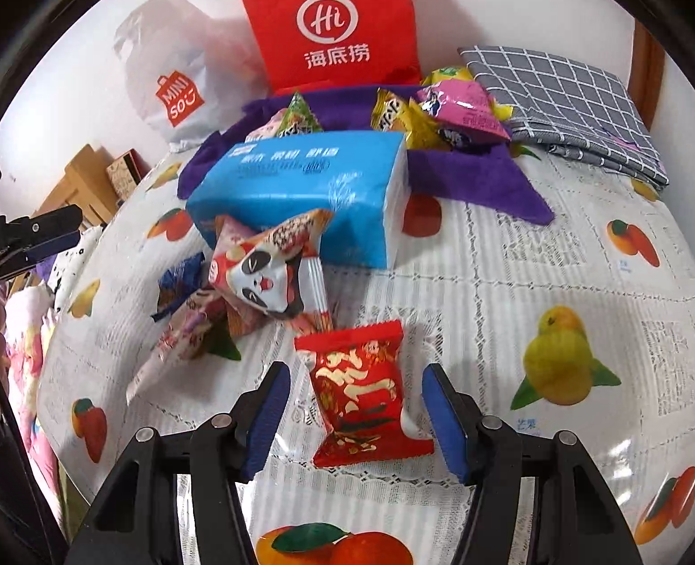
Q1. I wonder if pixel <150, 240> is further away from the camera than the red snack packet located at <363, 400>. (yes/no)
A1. Yes

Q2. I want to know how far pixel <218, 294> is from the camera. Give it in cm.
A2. Roughly 16.1 centimeters from the viewpoint.

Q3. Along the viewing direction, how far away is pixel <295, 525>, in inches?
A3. Estimated at 3.8 inches.

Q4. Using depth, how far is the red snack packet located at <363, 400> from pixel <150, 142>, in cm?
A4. ~84.8 centimeters

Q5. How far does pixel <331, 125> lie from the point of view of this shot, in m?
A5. 0.317 meters from the camera.

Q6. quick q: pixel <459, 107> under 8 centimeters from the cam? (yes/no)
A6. No

